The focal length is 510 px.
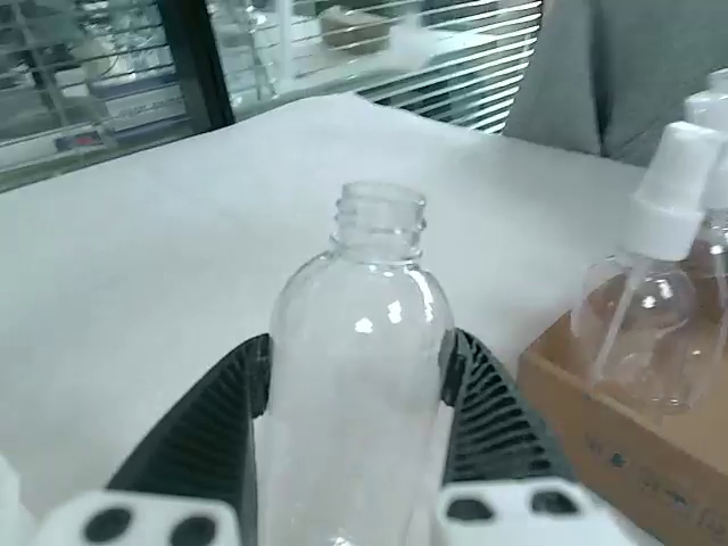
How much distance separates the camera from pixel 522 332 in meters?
0.308

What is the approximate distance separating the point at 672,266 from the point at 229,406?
14.7cm

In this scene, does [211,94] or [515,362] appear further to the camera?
[211,94]

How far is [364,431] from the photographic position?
126 millimetres

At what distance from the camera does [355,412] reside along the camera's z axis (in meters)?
0.123

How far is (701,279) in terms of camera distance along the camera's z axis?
0.221m

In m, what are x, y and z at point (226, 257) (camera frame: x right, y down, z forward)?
(-0.115, -0.012, 0.400)

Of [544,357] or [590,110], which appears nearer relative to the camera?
[544,357]

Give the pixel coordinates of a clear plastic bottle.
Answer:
(357,377)

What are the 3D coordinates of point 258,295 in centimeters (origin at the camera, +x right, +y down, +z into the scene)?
(-8.1, 1.5, 35.7)

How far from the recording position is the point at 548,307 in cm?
32.6

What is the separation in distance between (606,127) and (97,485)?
49.3 cm

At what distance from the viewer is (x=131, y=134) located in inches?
30.34

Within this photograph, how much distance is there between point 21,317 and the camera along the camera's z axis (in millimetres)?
349

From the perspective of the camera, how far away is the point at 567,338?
0.235m

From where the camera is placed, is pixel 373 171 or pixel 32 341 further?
pixel 373 171

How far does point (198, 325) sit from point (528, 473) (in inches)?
11.22

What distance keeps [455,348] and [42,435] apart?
245mm
